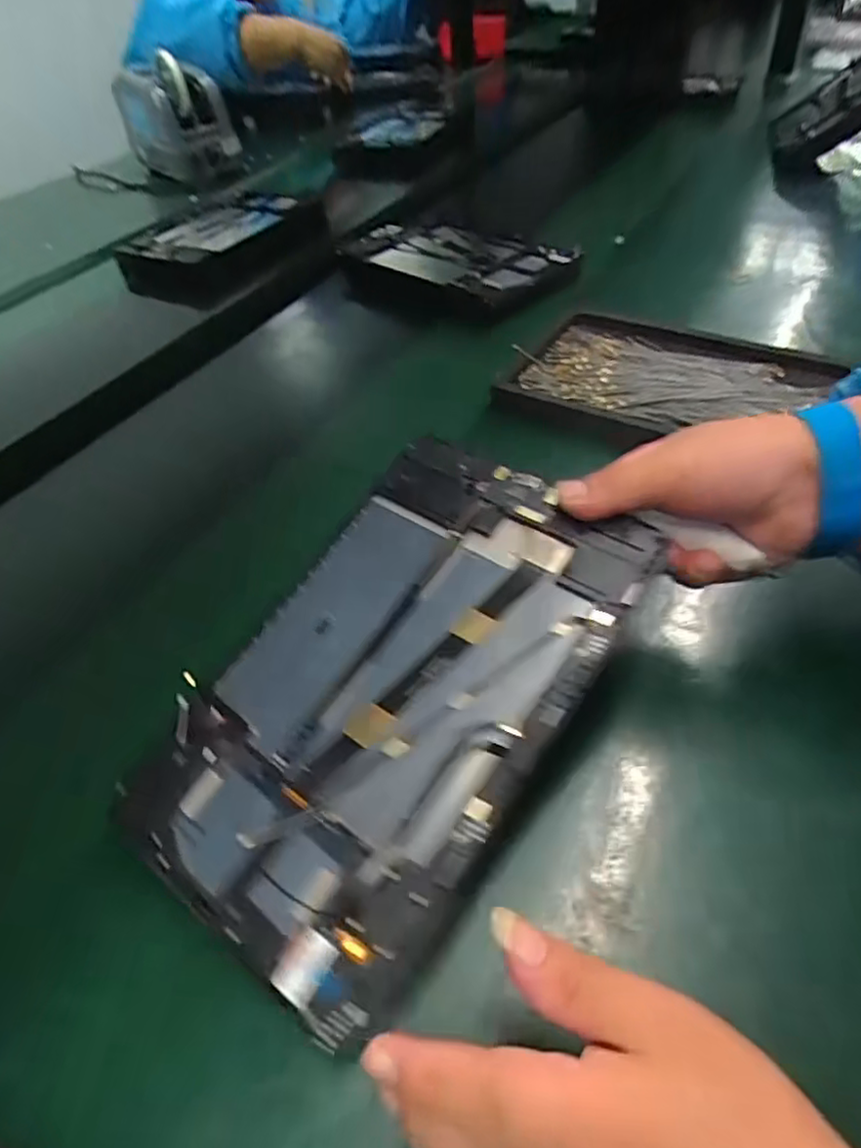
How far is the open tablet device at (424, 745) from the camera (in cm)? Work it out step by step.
Edge pixels: (635, 518), (324, 1047)
True size ≈ 27.4 cm
Apparent size = √((635 − 324)² + (1047 − 518)²) = 614 px
Focal length ≈ 660 px
Depth = focal length × true size ÷ apparent size = 660 × 27.4 ÷ 614 = 29.5 cm
